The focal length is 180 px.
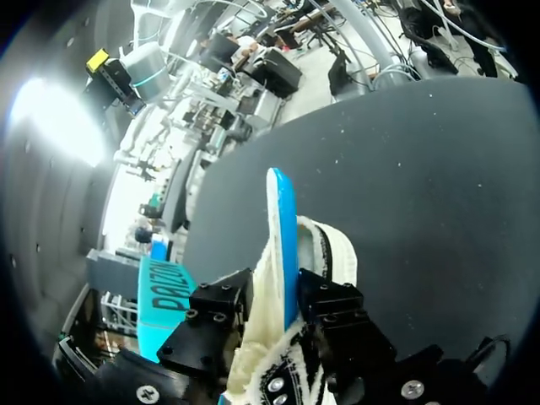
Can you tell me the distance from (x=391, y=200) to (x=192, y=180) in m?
1.195

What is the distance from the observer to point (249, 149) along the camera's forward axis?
38.4 cm

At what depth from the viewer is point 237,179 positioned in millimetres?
380

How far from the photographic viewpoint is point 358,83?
71.8 cm

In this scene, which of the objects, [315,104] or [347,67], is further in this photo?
[315,104]

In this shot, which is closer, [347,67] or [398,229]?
[398,229]

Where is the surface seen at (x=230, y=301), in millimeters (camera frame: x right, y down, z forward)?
(-20, 42, 70)

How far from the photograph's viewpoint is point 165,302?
24.6cm

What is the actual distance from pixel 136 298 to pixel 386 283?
1.790 metres

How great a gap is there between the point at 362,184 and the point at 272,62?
82.35 inches

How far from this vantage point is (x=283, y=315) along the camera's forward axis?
95mm

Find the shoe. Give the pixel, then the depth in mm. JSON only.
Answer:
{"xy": [291, 252], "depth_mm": 105}

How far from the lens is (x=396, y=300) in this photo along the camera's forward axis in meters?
0.103

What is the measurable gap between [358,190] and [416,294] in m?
0.112

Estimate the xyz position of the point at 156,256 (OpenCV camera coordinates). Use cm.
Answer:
(-92.4, 38.1, 112.2)

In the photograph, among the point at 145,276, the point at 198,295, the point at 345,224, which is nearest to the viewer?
the point at 198,295

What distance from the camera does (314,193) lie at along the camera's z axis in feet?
0.672

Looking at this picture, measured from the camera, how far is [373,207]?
145 millimetres
